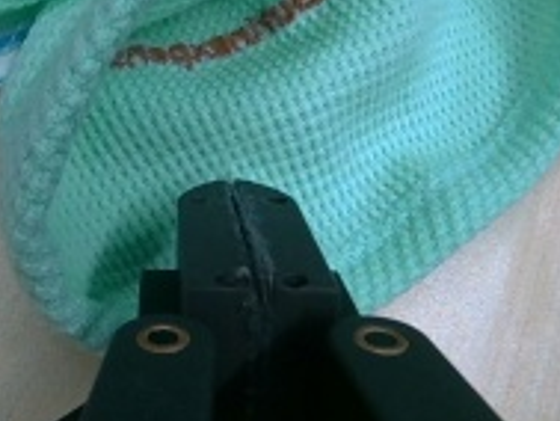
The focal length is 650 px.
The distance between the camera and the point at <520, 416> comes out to 12.4 cm.
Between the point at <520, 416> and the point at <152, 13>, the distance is 9.5 cm.
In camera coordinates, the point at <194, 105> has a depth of 9.7 cm.
